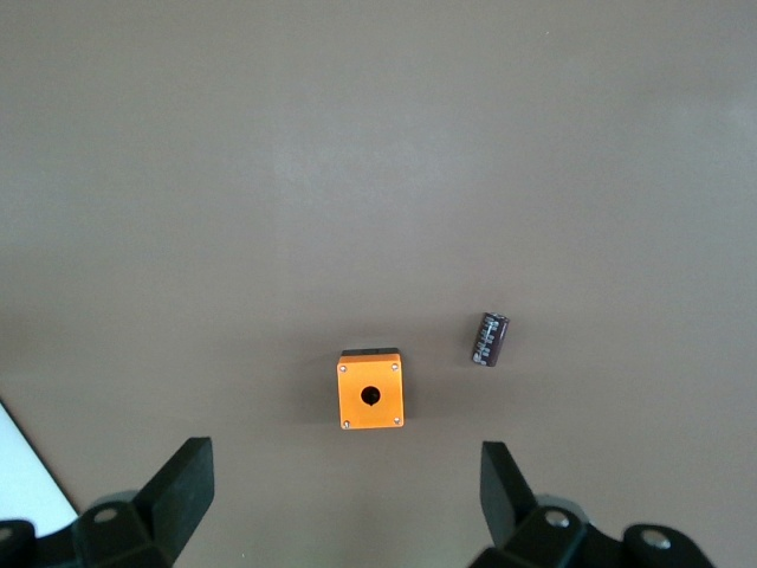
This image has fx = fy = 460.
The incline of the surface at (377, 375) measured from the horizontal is 1°.
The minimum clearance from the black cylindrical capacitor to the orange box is 9.0cm.
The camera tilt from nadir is 6°.
